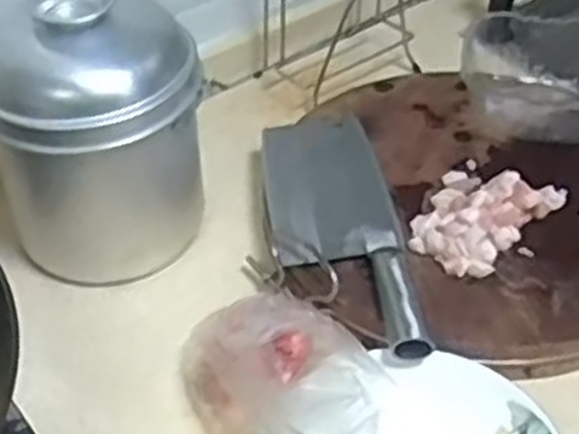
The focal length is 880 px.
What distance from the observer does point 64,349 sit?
2.432 ft

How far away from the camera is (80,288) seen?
2.590 feet

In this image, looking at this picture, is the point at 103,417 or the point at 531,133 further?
the point at 531,133

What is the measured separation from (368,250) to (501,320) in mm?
121

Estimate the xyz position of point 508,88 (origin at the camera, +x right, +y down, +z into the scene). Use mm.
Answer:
(224, -131, 943)

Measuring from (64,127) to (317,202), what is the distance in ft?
0.790

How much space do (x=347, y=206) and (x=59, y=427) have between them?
1.034 ft

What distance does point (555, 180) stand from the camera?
2.743 feet

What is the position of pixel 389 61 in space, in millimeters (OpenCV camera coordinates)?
(119, -187, 1088)

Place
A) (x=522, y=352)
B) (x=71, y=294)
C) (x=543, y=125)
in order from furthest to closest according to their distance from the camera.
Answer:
(x=543, y=125), (x=71, y=294), (x=522, y=352)

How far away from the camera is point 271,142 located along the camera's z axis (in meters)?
0.884

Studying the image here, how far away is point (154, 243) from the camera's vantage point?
794 millimetres

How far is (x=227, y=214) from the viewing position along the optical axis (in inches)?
34.12

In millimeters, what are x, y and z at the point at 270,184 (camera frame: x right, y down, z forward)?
(-19, -30, 839)

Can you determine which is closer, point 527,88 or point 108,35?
point 108,35

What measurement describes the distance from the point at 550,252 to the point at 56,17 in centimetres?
45.5

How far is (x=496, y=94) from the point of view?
0.924 m

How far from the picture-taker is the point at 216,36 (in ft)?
3.432

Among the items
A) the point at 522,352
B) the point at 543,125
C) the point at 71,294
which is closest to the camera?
the point at 522,352

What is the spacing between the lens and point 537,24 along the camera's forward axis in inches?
36.92

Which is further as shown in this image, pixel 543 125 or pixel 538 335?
pixel 543 125

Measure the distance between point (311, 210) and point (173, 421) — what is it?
0.227 m

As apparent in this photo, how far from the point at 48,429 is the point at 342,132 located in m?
0.410
